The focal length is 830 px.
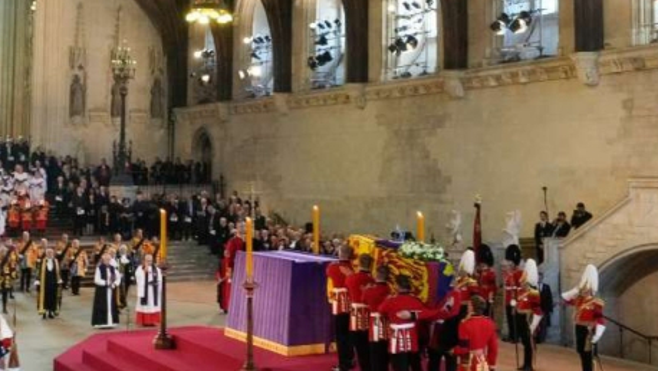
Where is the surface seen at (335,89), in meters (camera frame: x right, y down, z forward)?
(0.19, -2.81, 24.58)

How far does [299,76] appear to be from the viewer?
26677mm

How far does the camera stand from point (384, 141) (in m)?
23.0

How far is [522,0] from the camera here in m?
19.6

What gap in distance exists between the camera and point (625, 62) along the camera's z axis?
16541 mm

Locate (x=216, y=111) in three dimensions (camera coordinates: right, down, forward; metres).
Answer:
(-4.24, -2.78, 31.16)

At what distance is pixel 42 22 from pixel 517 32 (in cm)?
1970

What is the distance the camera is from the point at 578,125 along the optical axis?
17517 millimetres

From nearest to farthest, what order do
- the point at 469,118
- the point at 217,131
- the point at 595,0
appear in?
the point at 595,0
the point at 469,118
the point at 217,131

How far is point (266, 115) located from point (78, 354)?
1656 centimetres

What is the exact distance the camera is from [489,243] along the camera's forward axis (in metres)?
17.6

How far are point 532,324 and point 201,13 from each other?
10.7m

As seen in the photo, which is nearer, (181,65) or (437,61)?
(437,61)

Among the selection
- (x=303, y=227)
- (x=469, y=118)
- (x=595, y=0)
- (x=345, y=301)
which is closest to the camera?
(x=345, y=301)

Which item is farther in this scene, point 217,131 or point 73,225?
point 217,131

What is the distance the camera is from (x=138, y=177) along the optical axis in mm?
30286

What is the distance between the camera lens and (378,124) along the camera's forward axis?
23.2 meters

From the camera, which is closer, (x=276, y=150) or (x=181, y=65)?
(x=276, y=150)

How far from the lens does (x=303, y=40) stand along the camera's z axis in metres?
26.5

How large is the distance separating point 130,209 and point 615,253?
590 inches

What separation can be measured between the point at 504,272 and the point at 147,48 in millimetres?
22919

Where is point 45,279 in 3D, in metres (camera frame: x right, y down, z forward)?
(-5.56, 1.85, 16.11)

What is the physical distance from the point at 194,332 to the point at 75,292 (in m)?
9.32
